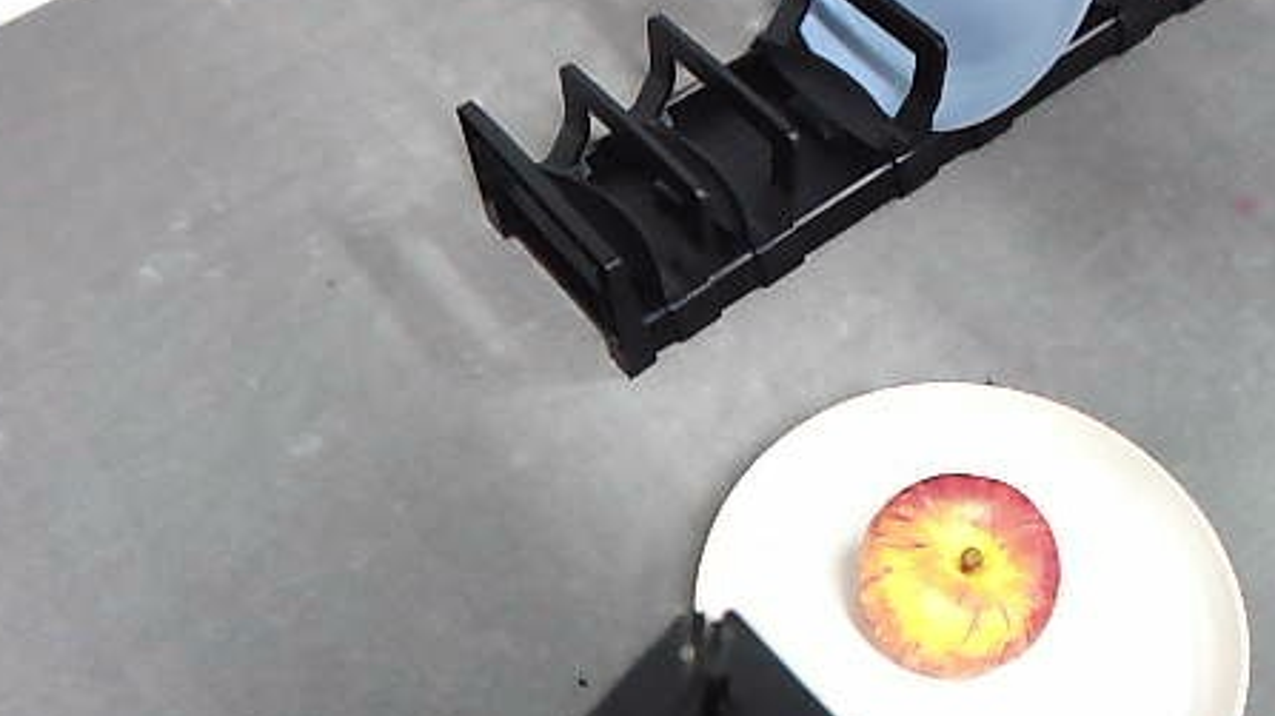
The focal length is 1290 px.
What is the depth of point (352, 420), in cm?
57.8
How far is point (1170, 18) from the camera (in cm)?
68.4
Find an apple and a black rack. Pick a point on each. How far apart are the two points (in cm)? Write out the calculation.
Apple: pixel (956, 560), depth ≈ 47.2 cm
Black rack: pixel (660, 263), depth ≈ 58.2 cm
Gap in the image plane ≈ 16.4 cm
Depth gap = 58.2 - 47.2 = 11.0 cm
Total distance = sqrt(gap in the image plane^2 + depth gap^2) = sqrt(16.4^2 + 11.0^2) = 19.7 cm
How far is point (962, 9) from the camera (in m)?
0.603
